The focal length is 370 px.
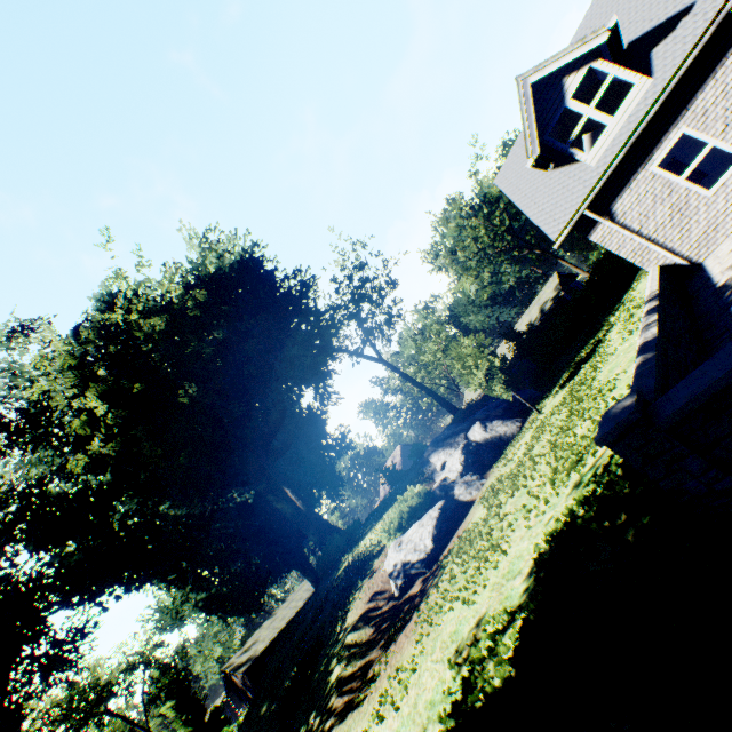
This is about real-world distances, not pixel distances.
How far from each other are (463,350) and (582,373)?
514cm

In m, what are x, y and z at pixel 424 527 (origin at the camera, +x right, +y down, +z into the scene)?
(2.22, 6.09, 13.77)

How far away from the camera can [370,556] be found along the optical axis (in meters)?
16.1

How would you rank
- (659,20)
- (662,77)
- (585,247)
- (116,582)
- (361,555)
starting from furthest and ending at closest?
1. (585,247)
2. (116,582)
3. (361,555)
4. (659,20)
5. (662,77)

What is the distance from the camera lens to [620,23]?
11.2 m

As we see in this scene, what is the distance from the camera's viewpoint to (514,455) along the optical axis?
14.1 meters

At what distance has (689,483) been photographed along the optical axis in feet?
9.50

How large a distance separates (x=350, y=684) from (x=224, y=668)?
4552cm

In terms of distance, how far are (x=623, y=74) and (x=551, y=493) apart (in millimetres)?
10913

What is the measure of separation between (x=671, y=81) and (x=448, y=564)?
1343 centimetres

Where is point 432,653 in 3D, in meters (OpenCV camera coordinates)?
(1.17, 5.01, 6.38)

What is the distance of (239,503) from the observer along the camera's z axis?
3484cm

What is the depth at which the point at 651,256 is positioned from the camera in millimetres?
10367

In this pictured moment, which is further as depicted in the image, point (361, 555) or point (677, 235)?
point (361, 555)

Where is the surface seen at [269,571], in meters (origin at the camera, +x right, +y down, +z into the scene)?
(-10.63, 22.58, 40.25)

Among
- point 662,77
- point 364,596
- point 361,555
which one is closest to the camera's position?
point 662,77

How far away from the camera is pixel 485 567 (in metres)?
7.08

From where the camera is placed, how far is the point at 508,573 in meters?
6.05

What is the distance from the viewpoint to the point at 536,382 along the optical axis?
1212 inches

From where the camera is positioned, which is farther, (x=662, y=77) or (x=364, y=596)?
(x=364, y=596)

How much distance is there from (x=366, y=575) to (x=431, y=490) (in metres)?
4.60

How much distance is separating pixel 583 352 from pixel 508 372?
4.95m
